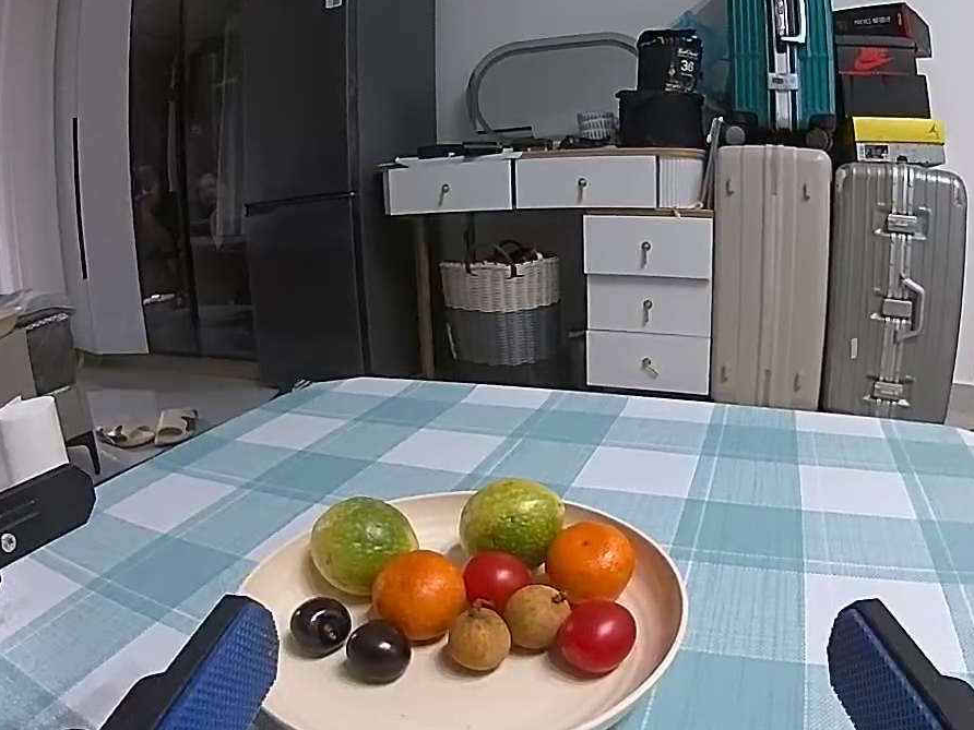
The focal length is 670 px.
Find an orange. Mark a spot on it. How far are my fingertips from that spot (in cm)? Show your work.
Where the fingertips would meet: pixel (559, 606), depth ≈ 12.9 cm
Orange: pixel (591, 560), depth ≈ 29.3 cm
Ahead = object depth - fingertip depth = 29.3 - 12.9 = 16.4 cm
Right of the fingertips ≈ 1.6 cm
Down from the fingertips ≈ 2.5 cm
Distance = √(ahead² + right² + down²) = √(16.4² + 1.6² + 2.5²) = 16.7 cm
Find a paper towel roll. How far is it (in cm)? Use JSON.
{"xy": [27, 427], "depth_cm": 51.3}
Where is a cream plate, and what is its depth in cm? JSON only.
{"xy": [440, 717], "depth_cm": 23.6}
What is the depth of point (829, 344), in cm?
160.3
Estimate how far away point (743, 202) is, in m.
1.554
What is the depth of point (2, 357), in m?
0.926
